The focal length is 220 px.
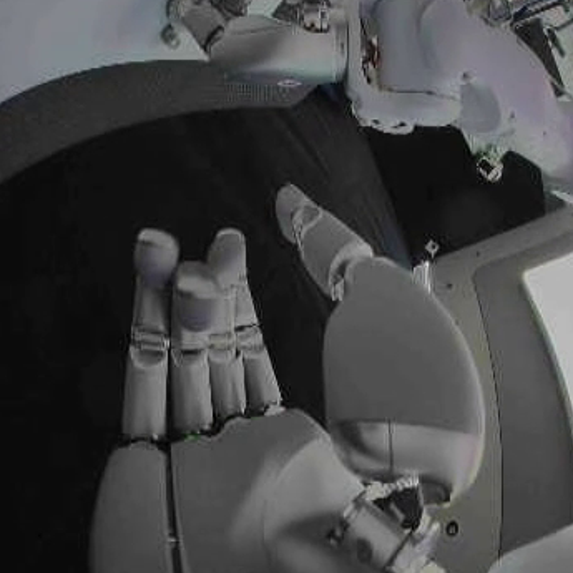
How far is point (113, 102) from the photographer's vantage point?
20.2cm

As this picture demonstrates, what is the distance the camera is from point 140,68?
0.191 m

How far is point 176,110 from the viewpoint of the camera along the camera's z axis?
0.323 m

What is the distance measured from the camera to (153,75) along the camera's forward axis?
218 mm

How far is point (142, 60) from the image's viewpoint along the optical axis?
0.180 m

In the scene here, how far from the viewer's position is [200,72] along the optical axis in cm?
27.8
